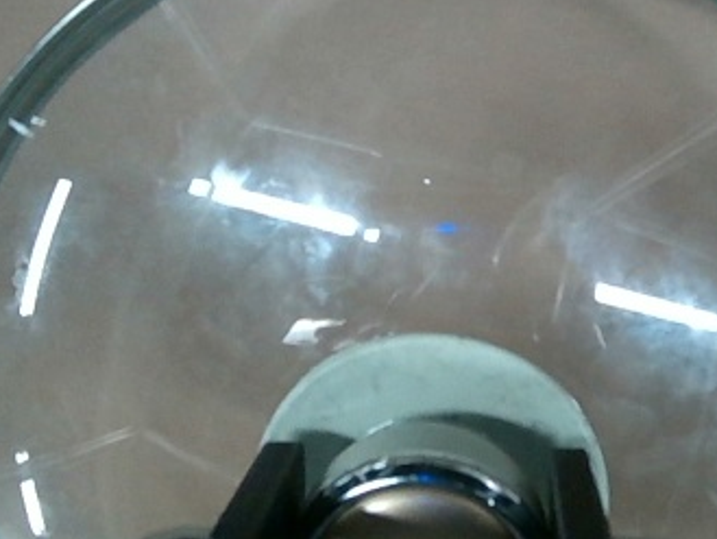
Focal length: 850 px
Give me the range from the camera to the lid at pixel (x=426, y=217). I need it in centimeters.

24.5 cm

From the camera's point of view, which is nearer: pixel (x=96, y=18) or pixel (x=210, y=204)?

pixel (x=96, y=18)

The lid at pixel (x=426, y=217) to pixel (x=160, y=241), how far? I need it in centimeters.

7.7 cm

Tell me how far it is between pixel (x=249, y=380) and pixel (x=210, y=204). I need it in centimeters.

5.3 cm

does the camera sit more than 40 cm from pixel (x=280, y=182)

nope

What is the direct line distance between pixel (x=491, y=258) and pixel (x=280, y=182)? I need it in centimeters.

6.5 cm

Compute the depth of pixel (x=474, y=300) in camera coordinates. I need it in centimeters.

24.9 cm

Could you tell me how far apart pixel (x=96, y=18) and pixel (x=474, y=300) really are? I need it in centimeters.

12.7 cm

